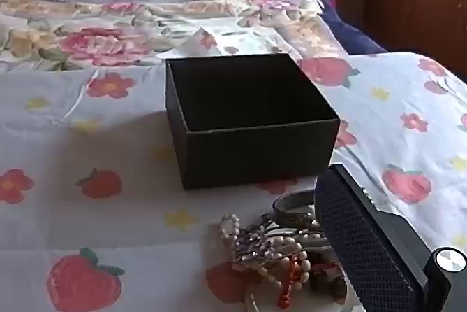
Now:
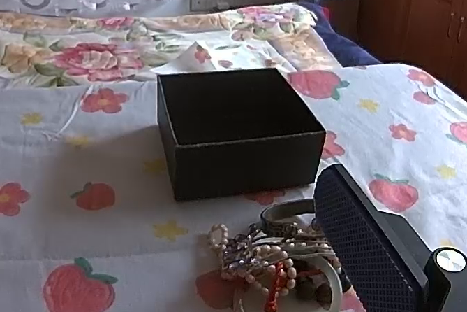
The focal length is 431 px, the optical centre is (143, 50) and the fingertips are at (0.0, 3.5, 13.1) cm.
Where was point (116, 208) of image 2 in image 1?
[123, 197]
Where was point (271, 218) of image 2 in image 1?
[284, 208]
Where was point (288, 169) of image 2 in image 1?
[301, 157]
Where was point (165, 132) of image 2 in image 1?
[175, 118]
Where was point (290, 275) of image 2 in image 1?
[304, 268]
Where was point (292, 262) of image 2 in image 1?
[306, 255]
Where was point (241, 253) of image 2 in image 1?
[254, 245]
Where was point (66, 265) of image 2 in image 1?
[71, 256]
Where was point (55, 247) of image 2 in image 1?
[60, 236]
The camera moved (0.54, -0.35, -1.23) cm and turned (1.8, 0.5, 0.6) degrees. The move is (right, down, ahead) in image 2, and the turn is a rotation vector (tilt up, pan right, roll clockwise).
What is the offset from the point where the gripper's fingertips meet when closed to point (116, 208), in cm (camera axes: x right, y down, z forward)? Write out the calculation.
In image 1: (123, 197)
Lens distortion: small
With the camera's turn undone = (123, 197) rotated by (-1.8, -0.5, -0.6) degrees = (121, 213)
Disparity in x = 121 - 116 = 5 px, too small to triangulate
Depth ≈ 33.4 cm
Right of the camera ≈ -2.2 cm
Down from the camera ≈ 12.9 cm
From the fingertips = (right, down, depth) - fingertips = (-2.2, 12.9, 33.4) - (0.0, 3.5, 13.1) = (-2.2, 9.4, 20.3) cm
Between the fingers? no
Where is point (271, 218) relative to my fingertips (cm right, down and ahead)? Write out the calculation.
In image 1: (284, 208)
Lens distortion: too large to triangulate
Depth ≈ 29.7 cm
Right of the camera ≈ 9.7 cm
Down from the camera ≈ 12.7 cm
From the fingertips = (right, down, depth) - fingertips = (9.7, 12.7, 29.7) - (0.0, 3.5, 13.1) = (9.7, 9.2, 16.6) cm
Between the fingers? no
